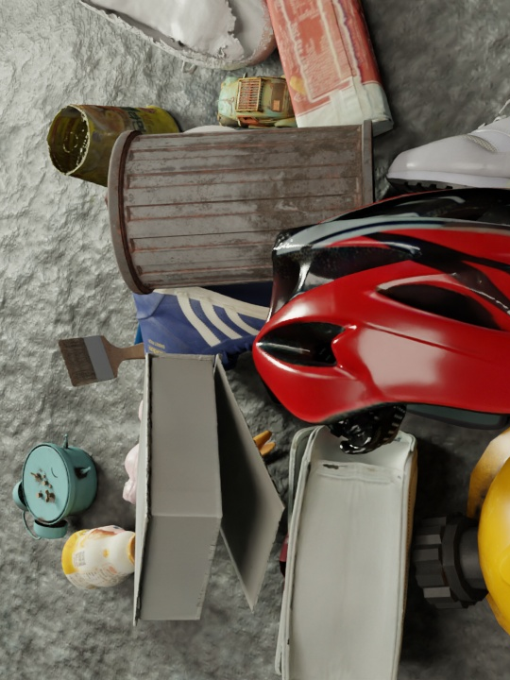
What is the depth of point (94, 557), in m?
0.866
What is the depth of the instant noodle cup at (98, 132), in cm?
87.2
